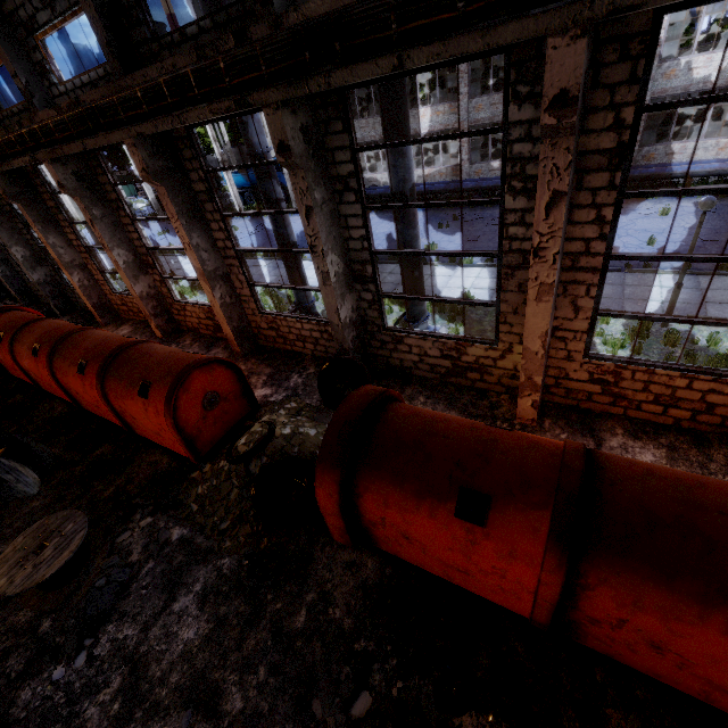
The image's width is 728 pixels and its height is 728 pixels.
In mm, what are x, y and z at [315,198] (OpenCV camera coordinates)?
(-970, -3321, 7305)

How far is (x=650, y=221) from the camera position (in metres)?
16.2

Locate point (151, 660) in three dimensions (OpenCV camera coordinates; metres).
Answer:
(-3.27, 4.57, 5.61)

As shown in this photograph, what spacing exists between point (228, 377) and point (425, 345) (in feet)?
16.3

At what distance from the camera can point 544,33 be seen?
13.6 feet

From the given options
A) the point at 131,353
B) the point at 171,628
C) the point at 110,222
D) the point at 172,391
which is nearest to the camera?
the point at 171,628

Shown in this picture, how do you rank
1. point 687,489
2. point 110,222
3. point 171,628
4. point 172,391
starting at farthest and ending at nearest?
point 110,222
point 172,391
point 171,628
point 687,489

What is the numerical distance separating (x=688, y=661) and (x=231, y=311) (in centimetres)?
1179

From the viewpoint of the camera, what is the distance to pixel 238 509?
7422 mm

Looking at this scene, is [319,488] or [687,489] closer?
[687,489]

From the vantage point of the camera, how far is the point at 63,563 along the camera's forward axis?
6.40 metres

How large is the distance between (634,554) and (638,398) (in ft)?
14.4

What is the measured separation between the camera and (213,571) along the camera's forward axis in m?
6.59

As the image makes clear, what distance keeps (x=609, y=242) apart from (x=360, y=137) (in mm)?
25177

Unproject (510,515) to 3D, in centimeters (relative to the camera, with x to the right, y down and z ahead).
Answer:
(179, 186, 445)

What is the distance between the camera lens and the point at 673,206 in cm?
1705

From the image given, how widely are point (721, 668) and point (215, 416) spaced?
912 centimetres

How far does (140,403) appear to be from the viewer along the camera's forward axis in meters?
8.44

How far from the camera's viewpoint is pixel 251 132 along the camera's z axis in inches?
357

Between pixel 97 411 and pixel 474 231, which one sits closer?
pixel 97 411

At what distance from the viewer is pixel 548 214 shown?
210 inches

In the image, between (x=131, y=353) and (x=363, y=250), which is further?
(x=131, y=353)

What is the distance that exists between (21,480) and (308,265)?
14.6m
